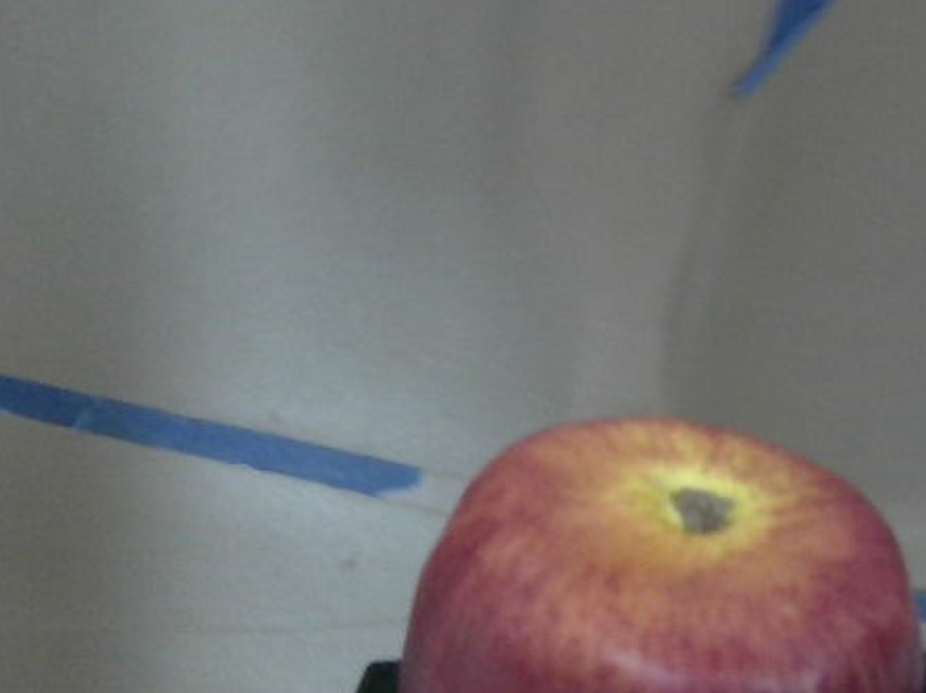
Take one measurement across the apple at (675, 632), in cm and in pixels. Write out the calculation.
Physical size ≈ 8.5 cm
Edges: (408, 632), (918, 632)
Apparent size = 918 − 408 = 510 px
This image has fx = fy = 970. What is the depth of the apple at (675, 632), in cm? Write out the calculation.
Distance = focal length × physical size ÷ apparent size = 970 × 8.5 ÷ 510 = 16.2 cm
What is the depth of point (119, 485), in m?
0.23
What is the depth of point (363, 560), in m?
0.23
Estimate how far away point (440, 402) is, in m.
0.21
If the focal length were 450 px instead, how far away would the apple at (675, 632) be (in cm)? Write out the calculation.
Distance = focal length × physical size ÷ apparent size = 450 × 8.5 ÷ 510 = 7.5 cm
